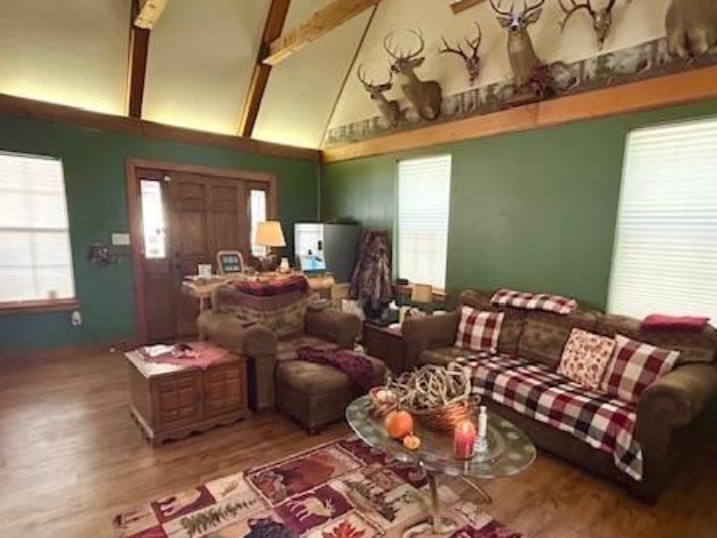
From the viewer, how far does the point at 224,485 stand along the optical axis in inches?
92.3

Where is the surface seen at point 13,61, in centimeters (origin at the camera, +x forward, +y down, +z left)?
(448, -186, 310)

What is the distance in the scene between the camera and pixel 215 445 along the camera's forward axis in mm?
2821

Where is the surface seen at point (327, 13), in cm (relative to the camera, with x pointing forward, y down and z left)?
(378, -212, 22)

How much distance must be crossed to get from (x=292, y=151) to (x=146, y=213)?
204 centimetres

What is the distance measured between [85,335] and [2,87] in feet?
8.25

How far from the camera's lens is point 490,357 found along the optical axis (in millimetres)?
3199

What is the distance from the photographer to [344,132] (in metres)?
6.00

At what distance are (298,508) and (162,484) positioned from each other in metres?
0.83

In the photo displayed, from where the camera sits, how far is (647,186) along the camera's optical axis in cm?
286

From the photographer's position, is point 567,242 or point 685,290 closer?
point 685,290

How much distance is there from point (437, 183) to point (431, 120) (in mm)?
650

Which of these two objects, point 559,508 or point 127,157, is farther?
point 127,157

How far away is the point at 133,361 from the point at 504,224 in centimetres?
319

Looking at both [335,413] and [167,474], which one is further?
[335,413]

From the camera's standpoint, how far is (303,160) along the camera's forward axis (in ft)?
20.9

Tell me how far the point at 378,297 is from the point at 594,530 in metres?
3.44

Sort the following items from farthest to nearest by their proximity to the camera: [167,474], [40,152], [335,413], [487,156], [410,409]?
1. [40,152]
2. [487,156]
3. [335,413]
4. [167,474]
5. [410,409]

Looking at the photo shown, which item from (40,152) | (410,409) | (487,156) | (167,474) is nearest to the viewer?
(410,409)

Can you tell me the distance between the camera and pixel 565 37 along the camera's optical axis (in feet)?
11.0

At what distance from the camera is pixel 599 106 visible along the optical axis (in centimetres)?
307

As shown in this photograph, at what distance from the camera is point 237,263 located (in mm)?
5673

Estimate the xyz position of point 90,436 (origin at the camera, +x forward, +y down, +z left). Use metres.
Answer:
(3.02, 1.16, 1.79)
